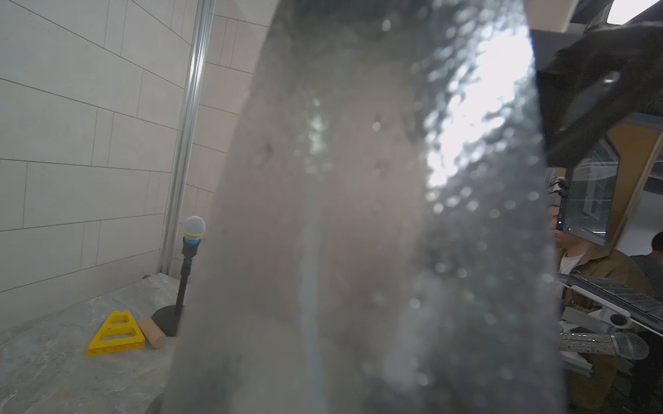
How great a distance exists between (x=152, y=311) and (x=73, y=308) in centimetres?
16.3

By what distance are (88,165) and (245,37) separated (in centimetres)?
52.8

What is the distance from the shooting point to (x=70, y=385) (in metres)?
0.423

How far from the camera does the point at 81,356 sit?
1.581ft

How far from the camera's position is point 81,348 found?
0.498 m

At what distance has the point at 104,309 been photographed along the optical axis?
2.031 ft

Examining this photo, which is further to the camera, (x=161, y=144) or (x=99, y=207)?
(x=161, y=144)

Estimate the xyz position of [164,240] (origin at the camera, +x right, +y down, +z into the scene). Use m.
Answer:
(-0.563, 0.107, 0.846)

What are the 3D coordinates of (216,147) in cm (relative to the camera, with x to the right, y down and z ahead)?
(-37.1, -17.7, 81.9)

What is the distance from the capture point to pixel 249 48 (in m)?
0.775

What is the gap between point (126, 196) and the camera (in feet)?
2.259

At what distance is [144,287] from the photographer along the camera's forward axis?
0.745 m

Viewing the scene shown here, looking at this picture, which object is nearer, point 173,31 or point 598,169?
point 598,169

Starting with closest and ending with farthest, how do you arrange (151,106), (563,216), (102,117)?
(563,216) → (102,117) → (151,106)

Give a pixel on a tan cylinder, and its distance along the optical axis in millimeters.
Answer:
(152,332), 567 millimeters

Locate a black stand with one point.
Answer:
(182, 287)

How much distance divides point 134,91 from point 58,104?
164 mm

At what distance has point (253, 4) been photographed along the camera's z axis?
2.505 feet

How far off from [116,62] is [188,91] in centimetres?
20.6

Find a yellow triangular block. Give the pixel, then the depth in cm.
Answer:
[114,336], 54.7 cm
